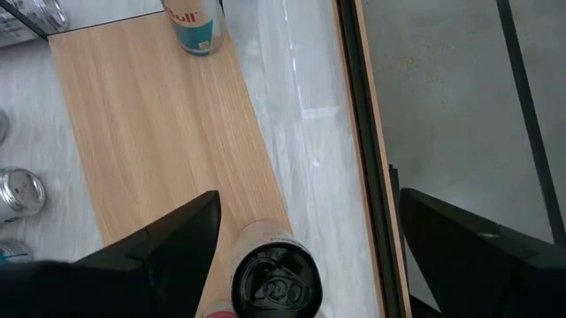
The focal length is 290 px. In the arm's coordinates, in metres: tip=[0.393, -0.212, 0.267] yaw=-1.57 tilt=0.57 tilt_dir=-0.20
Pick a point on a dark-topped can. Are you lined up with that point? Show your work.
Dark-topped can: at (276, 282)
Going straight down, the gripper lands at: (265, 213)
Offset right in the image: about -0.005 m, ignoring height (the point only appears right of the landing spot because of the viewpoint)
Offset up in the image: about -0.041 m
Image right, in the arm's axes = (cos(yaw), sin(yaw)) = (cos(-1.57), sin(-1.57)) = (0.001, -1.000)
Image up, in the arm's axes = (-sin(yaw), cos(yaw)) = (1.000, 0.001)
Move = offset right * image right + offset up * image up = -0.005 * (0.001, -1.000) + (-0.041) * (1.000, 0.001) = (-0.041, 0.005) m
Target = tip + move = (0.393, -0.212) + (-0.041, 0.005) = (0.352, -0.207) m
Distance to move = sqrt((-0.041)^2 + 0.005^2) = 0.041 m
Lined up (within 0.02 m)? 0.041 >= 0.02, so no
